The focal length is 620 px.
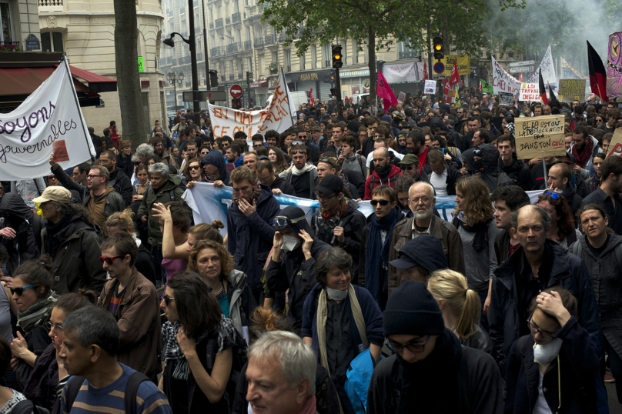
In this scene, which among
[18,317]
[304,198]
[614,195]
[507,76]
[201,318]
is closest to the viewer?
[201,318]

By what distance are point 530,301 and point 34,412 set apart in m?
2.87

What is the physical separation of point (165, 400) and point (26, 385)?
1.34m

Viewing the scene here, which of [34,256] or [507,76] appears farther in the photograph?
[507,76]

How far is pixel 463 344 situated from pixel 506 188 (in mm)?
1912

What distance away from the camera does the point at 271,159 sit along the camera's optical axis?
8.80 m

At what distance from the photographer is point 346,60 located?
2255 inches

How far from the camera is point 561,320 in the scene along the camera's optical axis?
2857 mm

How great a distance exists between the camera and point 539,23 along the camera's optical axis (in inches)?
2071

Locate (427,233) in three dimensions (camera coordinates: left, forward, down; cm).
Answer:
(-91, 481, 21)

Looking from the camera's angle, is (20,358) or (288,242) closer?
(20,358)

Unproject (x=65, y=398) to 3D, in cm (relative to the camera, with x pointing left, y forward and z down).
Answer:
(123, 307, 96)

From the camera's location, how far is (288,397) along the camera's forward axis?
247 cm

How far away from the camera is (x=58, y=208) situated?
552 cm

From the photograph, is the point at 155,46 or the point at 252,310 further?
the point at 155,46

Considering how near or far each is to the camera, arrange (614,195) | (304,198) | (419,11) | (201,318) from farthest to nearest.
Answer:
(419,11) > (304,198) > (614,195) > (201,318)

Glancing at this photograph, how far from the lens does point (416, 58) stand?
52781 mm

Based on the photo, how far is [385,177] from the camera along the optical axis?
7535 millimetres

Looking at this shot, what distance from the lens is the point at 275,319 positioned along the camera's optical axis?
347 cm

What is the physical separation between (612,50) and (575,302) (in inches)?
383

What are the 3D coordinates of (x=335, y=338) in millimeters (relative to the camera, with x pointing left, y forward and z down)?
(-150, 3809, 817)

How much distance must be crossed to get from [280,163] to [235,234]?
3039 millimetres

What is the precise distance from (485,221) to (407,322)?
2.80 meters
